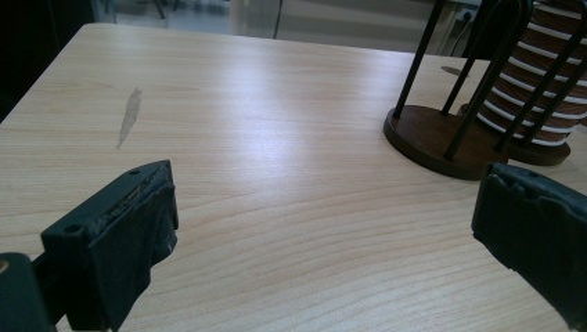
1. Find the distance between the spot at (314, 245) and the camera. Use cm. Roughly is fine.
16 cm
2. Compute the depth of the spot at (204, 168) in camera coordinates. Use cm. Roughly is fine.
20 cm
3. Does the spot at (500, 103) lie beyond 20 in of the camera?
no
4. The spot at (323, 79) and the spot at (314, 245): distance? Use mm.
253 mm
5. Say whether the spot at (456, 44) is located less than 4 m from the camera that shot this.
yes
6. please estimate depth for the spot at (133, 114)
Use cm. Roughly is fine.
23 cm
